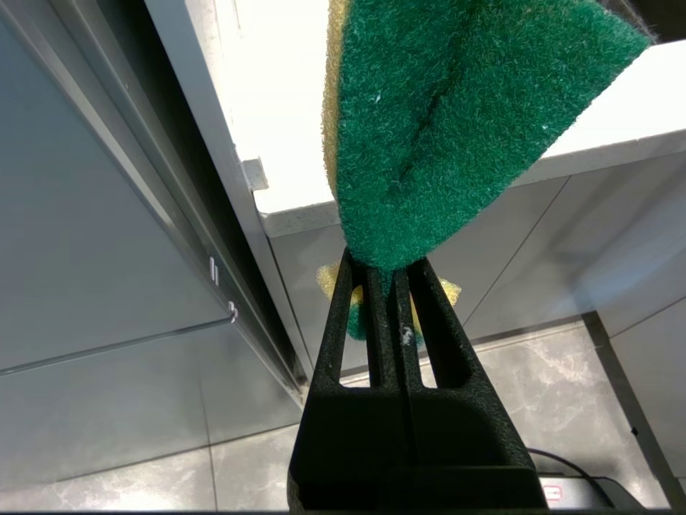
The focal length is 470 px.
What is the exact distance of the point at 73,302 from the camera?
1.060 ft

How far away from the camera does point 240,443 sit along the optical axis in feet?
3.46

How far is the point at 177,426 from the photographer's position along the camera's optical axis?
30.71 inches

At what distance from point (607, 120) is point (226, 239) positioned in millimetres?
352

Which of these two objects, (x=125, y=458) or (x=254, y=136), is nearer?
(x=254, y=136)

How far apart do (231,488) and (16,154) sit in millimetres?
994

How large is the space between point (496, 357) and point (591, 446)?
0.28m

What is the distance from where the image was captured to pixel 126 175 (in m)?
0.23

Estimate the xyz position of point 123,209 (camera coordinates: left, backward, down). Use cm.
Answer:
(11.6, -24.7, -2.6)

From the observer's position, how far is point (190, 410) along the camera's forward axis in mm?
705

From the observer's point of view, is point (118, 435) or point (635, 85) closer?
point (635, 85)

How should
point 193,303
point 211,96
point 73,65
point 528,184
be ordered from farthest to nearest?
1. point 528,184
2. point 193,303
3. point 211,96
4. point 73,65

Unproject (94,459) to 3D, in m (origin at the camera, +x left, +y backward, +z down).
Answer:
(0.488, -0.908, 0.398)

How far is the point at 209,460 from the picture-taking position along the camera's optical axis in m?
1.04

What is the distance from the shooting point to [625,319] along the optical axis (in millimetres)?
998

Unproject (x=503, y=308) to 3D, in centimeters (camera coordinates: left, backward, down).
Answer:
(-31.7, -91.7, 10.1)

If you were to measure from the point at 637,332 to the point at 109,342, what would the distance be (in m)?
1.01

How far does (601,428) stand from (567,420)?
0.249 ft

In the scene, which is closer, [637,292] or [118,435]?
[118,435]

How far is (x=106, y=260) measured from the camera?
0.29 m

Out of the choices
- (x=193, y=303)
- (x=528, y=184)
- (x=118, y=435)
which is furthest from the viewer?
(x=118, y=435)

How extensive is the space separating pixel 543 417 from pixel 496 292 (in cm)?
44.6

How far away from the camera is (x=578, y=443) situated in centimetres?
103.7
